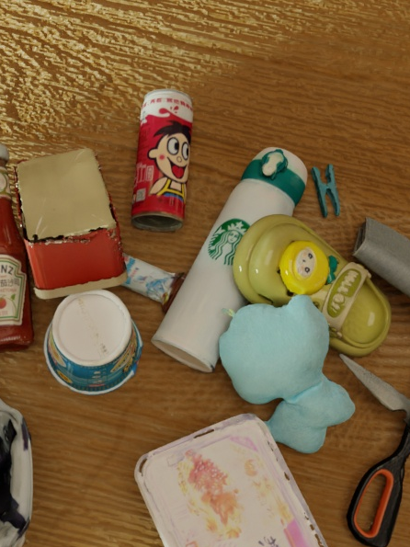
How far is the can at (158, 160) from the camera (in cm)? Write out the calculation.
Edges: (170, 88), (155, 231)
Real size across the view ≈ 14.4 cm
Size in the image = √((170 − 155)² + (231 − 88)²) = 144 px
Focal length ≈ 840 px
Depth = focal length × real size / size in the image = 840 × 14.4 / 144 = 84.0 cm
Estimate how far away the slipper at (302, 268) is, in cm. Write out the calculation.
Edges: (237, 245), (389, 329)
Real size across the view ≈ 16.1 cm
Size in the image = √((389 − 237)² + (329 − 245)²) = 174 px
Depth = focal length × real size / size in the image = 840 × 16.1 / 174 = 77.7 cm
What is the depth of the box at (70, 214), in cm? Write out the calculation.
Edges: (53, 154), (80, 292)
Real size across the view ≈ 13.0 cm
Size in the image = √((80 − 53)² + (292 − 154)²) = 141 px
Depth = focal length × real size / size in the image = 840 × 13.0 / 141 = 77.4 cm
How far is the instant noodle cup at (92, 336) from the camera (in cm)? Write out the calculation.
Edges: (92, 290), (92, 395)
Real size across the view ≈ 9.8 cm
Size in the image = 395 − 290 = 105 px
Depth = focal length × real size / size in the image = 840 × 9.8 / 105 = 78.4 cm
